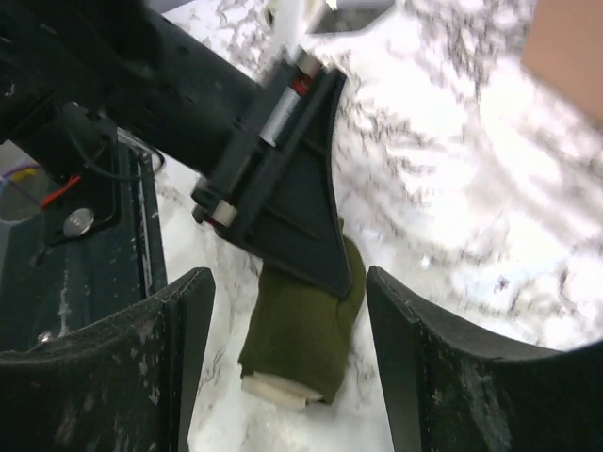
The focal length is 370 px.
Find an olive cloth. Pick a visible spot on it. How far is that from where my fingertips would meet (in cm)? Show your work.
Where the fingertips would meet: pixel (289, 277), depth ≈ 14.9 cm
Olive cloth: pixel (298, 341), depth ≈ 19.2 cm
Ahead = object depth − fingertip depth = 19.2 − 14.9 = 4.3 cm
Right of the fingertips ≈ 0.3 cm
Down from the fingertips ≈ 3.9 cm
Straight-line distance = √(ahead² + right² + down²) = √(4.3² + 0.3² + 3.9²) = 5.8 cm
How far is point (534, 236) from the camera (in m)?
0.231
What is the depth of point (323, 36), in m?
0.393
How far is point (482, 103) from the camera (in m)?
0.295
